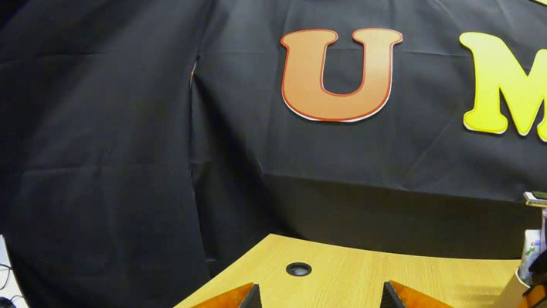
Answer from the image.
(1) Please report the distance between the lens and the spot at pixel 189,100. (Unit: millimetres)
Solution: It's about 635 mm away.
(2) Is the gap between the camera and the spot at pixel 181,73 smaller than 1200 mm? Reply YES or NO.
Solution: YES
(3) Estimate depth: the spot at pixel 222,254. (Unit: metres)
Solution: About 0.697 m from the camera.
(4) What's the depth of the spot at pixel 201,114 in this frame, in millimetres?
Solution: It's 643 mm away.
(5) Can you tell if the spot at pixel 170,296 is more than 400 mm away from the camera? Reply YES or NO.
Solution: YES
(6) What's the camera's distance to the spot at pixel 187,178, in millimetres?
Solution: About 618 mm from the camera.
